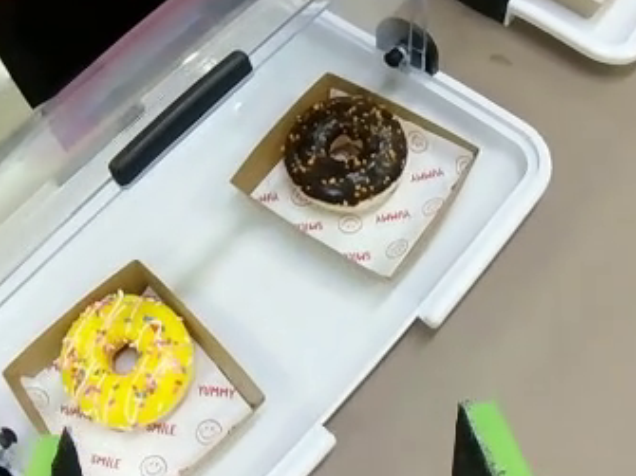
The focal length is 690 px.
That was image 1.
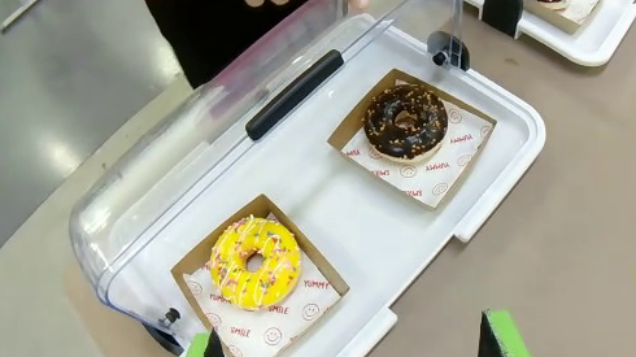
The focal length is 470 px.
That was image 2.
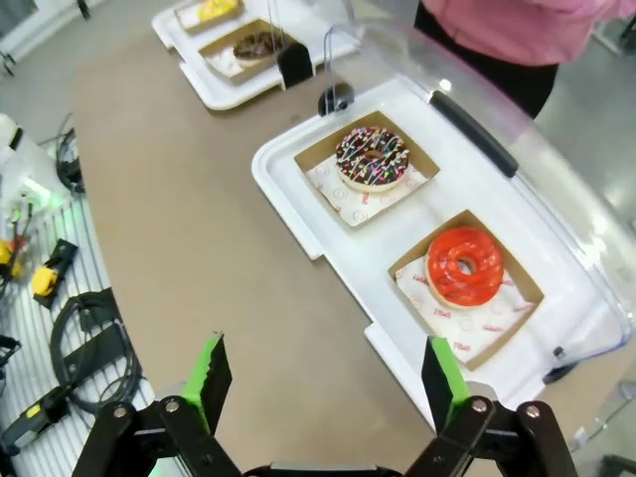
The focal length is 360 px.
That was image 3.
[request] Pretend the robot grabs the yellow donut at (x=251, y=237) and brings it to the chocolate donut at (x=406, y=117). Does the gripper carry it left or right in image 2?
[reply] Right
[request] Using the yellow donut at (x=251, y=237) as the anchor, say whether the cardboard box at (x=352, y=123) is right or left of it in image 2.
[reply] Right
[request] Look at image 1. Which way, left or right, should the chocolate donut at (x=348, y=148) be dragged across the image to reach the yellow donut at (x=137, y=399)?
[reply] Left
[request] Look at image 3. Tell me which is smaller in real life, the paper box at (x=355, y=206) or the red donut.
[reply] The red donut
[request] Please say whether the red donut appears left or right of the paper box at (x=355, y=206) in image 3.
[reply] Right
